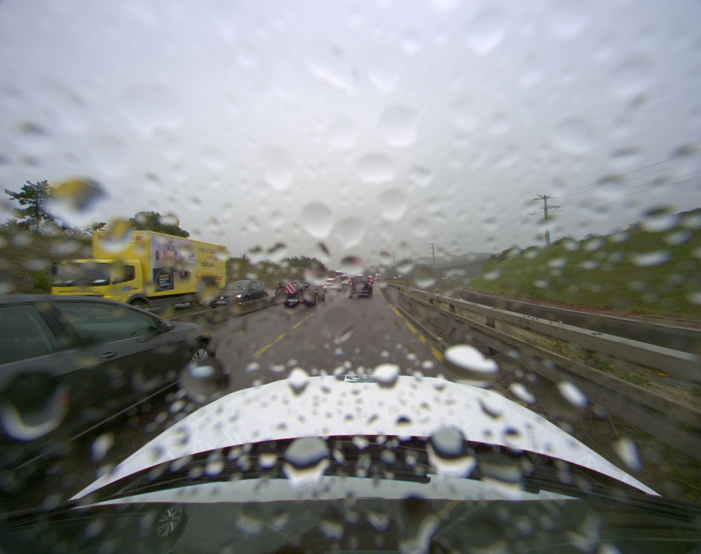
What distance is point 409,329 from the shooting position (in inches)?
293

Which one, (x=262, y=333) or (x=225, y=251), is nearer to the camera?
(x=262, y=333)

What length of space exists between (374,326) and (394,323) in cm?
81

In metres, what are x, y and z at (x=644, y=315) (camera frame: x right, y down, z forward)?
(1.92, 0.26, 1.74)

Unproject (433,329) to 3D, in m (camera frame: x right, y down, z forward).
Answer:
(2.03, 1.40, 6.84)

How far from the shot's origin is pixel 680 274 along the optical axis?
1688mm

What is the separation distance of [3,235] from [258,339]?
24.3 m

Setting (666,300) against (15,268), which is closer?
(666,300)

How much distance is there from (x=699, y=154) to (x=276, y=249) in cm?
1235

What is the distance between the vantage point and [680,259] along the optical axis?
1.65 meters

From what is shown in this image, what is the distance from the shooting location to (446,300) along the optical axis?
265 inches

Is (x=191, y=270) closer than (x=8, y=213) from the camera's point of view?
Yes

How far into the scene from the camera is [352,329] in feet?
24.9

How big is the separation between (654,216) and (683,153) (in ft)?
1.28

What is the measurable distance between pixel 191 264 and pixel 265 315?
552 cm

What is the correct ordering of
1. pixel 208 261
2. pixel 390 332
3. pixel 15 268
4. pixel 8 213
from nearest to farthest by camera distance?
1. pixel 390 332
2. pixel 208 261
3. pixel 15 268
4. pixel 8 213

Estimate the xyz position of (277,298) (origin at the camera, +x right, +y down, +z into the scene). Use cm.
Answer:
(-376, 108, 1261)

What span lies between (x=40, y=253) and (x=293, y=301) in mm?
22840

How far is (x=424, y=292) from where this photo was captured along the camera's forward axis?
30.2 ft

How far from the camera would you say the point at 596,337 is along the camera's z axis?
2.42m

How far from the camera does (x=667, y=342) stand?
1701mm

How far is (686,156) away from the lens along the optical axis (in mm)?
1613

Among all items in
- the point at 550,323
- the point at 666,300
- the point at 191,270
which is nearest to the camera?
the point at 666,300
